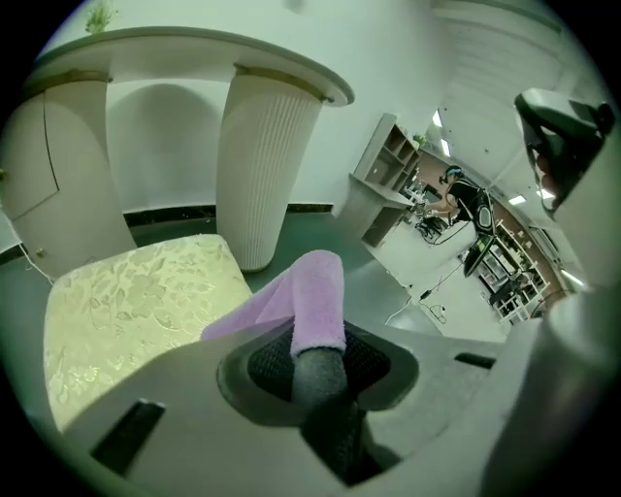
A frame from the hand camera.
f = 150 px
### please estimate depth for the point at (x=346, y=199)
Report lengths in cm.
139.3 cm

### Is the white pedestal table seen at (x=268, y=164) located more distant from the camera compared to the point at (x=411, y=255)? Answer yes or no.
no

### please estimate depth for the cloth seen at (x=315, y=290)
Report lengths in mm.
97 mm

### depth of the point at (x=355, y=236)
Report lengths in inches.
54.4 in

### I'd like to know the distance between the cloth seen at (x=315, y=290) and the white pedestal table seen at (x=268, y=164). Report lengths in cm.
38.8 cm

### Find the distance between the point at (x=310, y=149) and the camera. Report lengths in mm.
875 mm

